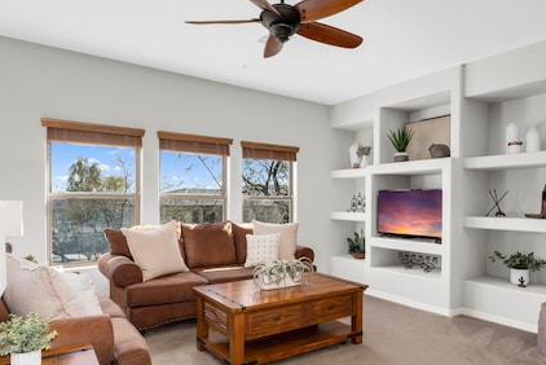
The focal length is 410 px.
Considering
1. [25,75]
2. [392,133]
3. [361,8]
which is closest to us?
[361,8]

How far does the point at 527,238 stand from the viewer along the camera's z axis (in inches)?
161

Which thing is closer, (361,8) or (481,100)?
(361,8)

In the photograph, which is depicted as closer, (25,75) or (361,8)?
(361,8)

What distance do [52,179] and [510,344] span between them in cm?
462

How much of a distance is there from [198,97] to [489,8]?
10.9 ft

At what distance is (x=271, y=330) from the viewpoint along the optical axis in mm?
2876

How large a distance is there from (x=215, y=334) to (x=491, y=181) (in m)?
3.42

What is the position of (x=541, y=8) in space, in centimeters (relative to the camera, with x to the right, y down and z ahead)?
(204, -132, 300)

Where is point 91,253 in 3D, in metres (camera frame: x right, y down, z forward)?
(-1.95, 0.77, 4.56)

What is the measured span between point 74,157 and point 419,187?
4105mm

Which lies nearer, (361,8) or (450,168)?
(361,8)

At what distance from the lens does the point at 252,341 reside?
310 centimetres

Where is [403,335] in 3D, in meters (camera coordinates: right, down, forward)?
(1.17, 1.37, 3.47)

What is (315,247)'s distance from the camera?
19.8 ft

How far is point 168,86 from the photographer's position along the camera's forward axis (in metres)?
4.96

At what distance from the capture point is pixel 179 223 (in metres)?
4.68

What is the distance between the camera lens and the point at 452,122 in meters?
4.36

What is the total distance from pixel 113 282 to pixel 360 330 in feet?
7.33

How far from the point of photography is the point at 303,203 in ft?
19.6

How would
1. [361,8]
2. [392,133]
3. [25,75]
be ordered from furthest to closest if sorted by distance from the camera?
[392,133] > [25,75] > [361,8]

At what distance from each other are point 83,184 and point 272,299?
2.72m

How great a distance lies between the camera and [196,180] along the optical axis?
522 cm
